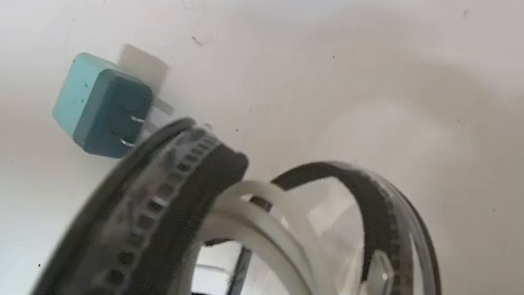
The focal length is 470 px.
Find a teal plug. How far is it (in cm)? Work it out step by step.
Location: (102, 106)
Edges: (60, 91), (142, 125)
Span in the image = sqrt((142 - 60)^2 + (125 - 91)^2) = 89 px
Physical span: about 4.8 cm
Depth = focal length * physical span / span in the image = 470 * 4.8 / 89 = 25.3 cm
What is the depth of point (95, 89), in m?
0.238
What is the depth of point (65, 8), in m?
0.318
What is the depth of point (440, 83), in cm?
17.2
